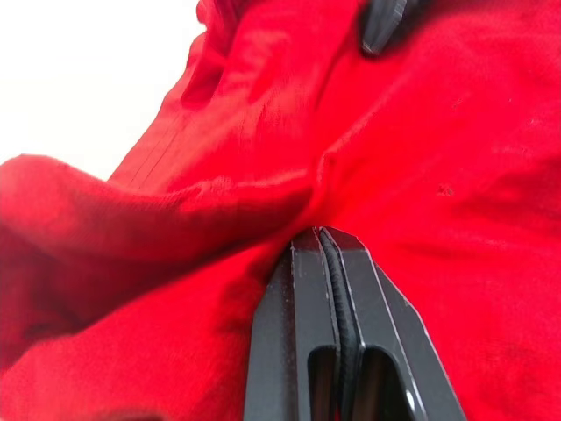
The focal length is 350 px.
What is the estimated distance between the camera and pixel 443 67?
117 mm

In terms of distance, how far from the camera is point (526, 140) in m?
0.10

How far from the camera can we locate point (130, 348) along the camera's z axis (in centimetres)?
6.6

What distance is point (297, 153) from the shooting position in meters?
0.10

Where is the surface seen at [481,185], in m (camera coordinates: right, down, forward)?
(0.057, -0.007, 0.098)

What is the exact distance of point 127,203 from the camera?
0.07 meters

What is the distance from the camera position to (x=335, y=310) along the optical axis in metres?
0.06

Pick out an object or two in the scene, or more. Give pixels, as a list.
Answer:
- fabric [326,197]

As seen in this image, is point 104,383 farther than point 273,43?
No

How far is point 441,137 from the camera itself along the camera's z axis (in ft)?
0.35

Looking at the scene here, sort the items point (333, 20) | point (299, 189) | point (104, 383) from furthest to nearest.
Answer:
point (333, 20) > point (299, 189) > point (104, 383)

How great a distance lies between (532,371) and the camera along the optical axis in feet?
0.24

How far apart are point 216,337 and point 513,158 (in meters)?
0.09

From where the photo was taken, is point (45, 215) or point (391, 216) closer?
point (45, 215)

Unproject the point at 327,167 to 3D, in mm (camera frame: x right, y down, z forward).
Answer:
(14, -12, 103)

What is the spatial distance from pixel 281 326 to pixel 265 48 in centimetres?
10.8

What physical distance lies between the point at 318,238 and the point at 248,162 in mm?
33

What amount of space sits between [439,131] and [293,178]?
0.175 feet
